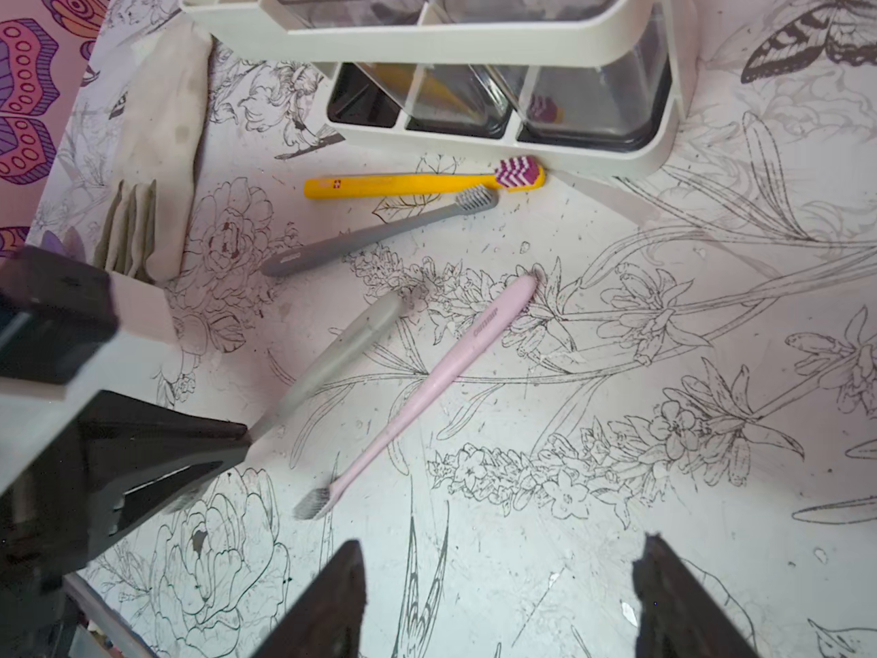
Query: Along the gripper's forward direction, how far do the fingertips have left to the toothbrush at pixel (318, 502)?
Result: 0.131 m
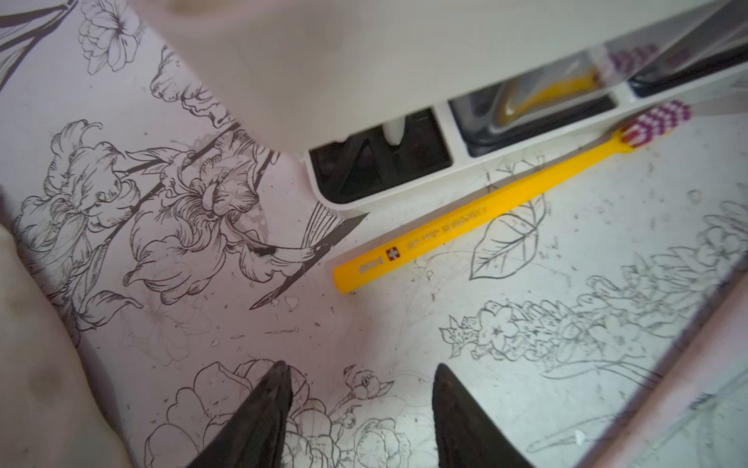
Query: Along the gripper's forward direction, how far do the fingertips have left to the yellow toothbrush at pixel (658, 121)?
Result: 0.065 m
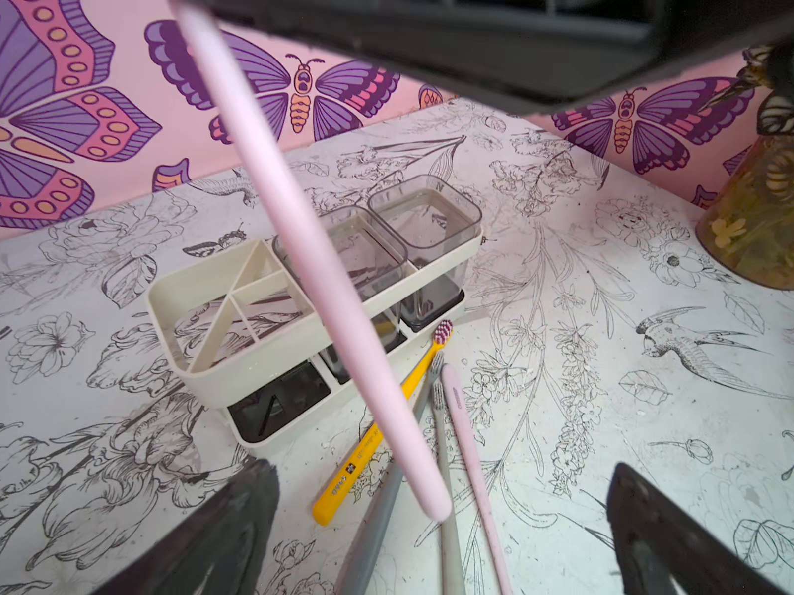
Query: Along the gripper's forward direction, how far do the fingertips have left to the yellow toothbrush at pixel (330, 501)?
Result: 0.080 m
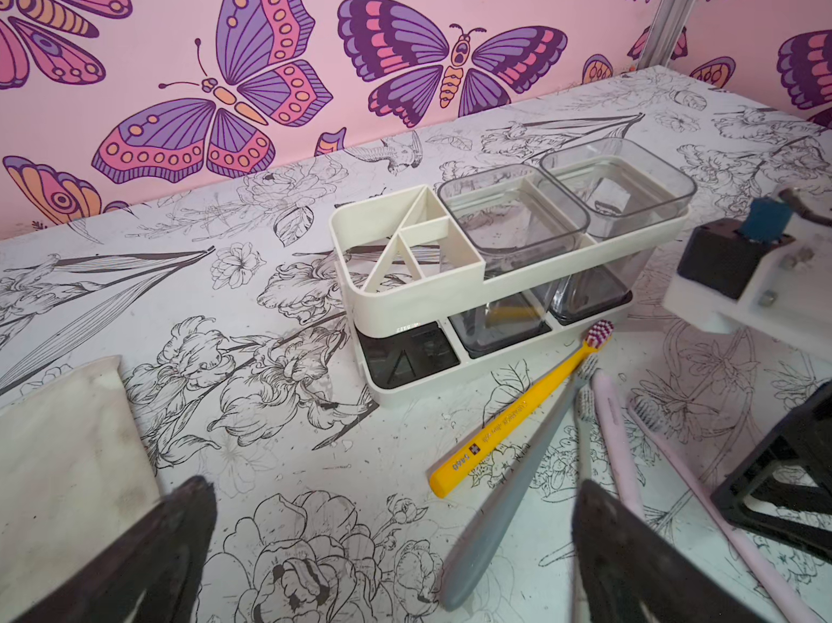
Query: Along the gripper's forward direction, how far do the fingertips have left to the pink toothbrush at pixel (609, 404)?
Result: 0.132 m
